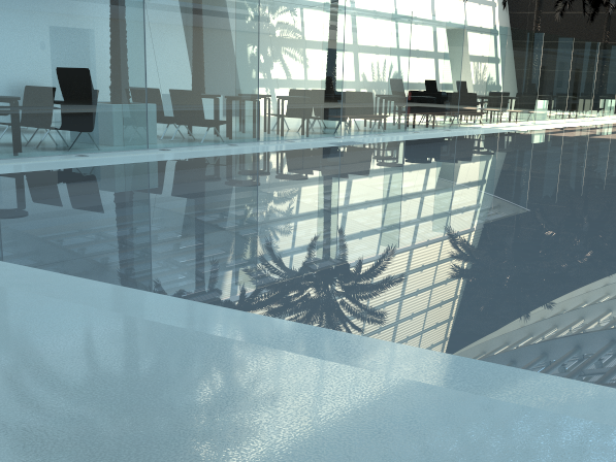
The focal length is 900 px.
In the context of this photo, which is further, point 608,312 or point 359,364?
point 608,312

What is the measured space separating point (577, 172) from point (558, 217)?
496 centimetres

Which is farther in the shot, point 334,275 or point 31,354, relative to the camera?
point 334,275

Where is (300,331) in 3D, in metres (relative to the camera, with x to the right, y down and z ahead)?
(-0.04, 0.52, 4.64)

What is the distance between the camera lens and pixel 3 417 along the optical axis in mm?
3276

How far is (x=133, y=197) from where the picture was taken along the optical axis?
31.0ft

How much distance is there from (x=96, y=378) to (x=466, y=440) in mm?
1563

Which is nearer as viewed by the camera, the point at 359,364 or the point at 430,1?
the point at 359,364

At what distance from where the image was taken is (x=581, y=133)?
80.7 feet

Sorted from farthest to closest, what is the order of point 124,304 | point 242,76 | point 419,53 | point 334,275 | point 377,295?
point 419,53 → point 242,76 → point 334,275 → point 377,295 → point 124,304

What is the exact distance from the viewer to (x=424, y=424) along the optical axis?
10.8ft

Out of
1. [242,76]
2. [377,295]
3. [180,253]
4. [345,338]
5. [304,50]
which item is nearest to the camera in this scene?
[345,338]

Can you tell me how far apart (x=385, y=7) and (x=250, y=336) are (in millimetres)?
16540

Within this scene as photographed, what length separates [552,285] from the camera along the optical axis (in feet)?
19.5

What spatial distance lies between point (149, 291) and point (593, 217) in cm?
536

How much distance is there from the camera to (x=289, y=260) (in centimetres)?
650

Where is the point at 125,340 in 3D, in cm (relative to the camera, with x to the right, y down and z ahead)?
(-87, 52, 427)

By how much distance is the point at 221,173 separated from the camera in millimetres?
11904

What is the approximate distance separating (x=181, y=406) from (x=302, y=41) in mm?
14840

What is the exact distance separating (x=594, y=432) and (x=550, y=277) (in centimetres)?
301

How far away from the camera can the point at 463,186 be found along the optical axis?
11461 mm

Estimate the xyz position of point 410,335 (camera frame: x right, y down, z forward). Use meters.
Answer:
(0.53, 0.55, 4.65)

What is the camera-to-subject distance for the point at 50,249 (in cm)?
664
